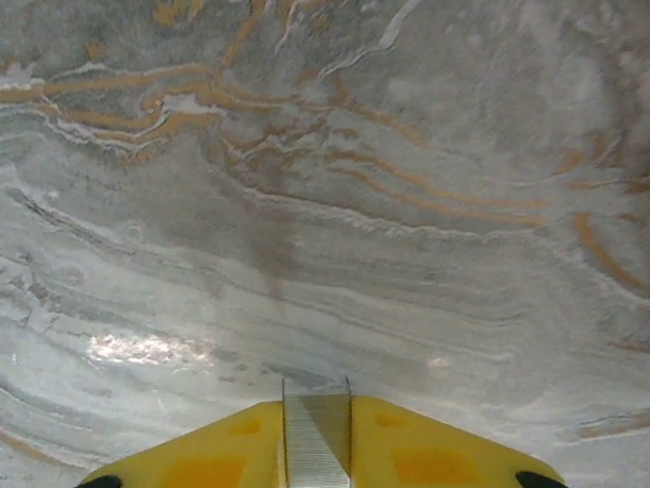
the spot at x=513, y=25 range from camera (meters) = 0.084
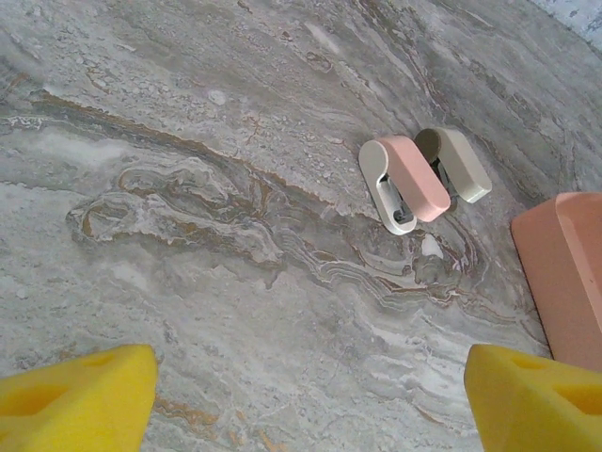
the spot at x=35, y=34 range from camera (meters) = 0.180
